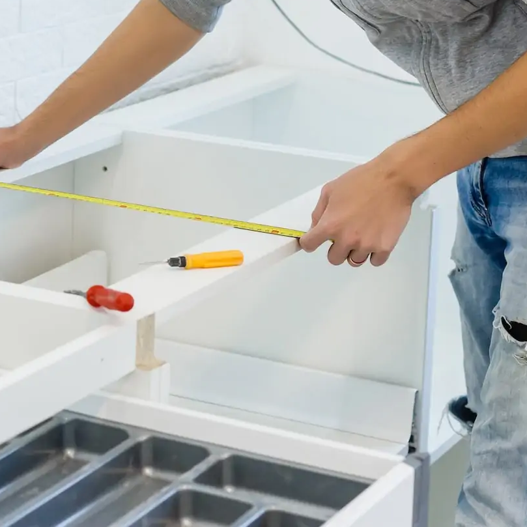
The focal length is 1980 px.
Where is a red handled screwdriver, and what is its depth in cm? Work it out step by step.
Location: (106, 298)
Opposite edges: (67, 290), (133, 304)
Apparent span = √((133 - 67)² + (304 - 290)²) = 67 px
True span ≈ 7.9 cm
Distance = focal length × true span / apparent span = 1980 × 7.9 / 67 = 233.5 cm
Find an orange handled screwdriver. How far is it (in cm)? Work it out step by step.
Location: (206, 260)
Opposite edges: (141, 263), (243, 257)
Apparent span = √((243 - 141)² + (263 - 257)²) = 102 px
True span ≈ 12.9 cm
Distance = focal length × true span / apparent span = 1980 × 12.9 / 102 = 250.4 cm
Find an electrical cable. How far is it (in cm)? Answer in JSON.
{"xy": [325, 51], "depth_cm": 408.8}
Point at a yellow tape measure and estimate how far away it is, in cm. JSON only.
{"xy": [129, 206], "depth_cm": 280.8}
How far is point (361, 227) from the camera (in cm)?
244.5
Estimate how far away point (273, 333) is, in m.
3.149
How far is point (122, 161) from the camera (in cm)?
329.0
